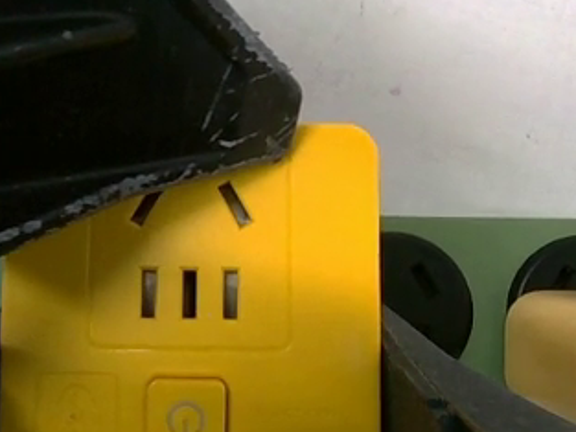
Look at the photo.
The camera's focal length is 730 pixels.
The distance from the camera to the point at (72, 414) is 4.1 inches.
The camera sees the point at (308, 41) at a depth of 8.1 inches.
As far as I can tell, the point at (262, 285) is 4.4 inches from the camera.
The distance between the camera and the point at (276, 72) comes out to 4.0 inches.
